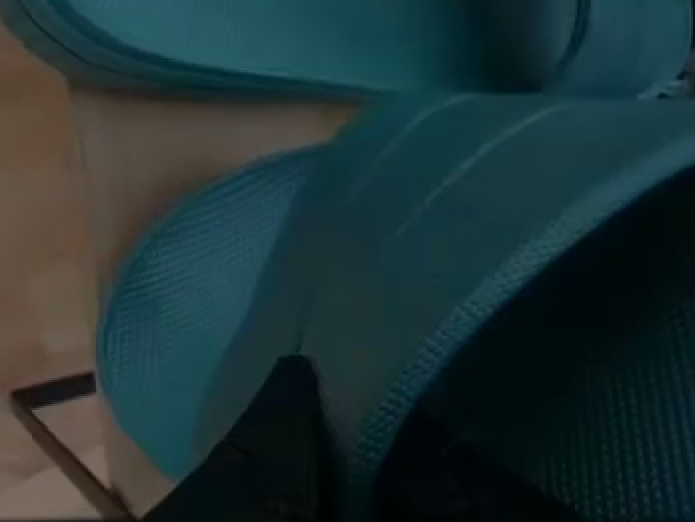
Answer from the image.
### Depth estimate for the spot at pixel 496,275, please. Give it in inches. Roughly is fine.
It's about 3 in away.

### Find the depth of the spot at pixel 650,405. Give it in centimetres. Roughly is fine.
Depth: 13 cm.

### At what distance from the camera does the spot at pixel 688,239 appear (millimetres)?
The depth is 133 mm.

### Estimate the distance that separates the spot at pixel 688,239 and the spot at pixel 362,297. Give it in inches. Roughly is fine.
Somewhere around 3 in.

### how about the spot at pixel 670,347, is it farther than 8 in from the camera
Nope

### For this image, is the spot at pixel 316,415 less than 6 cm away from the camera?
Nope

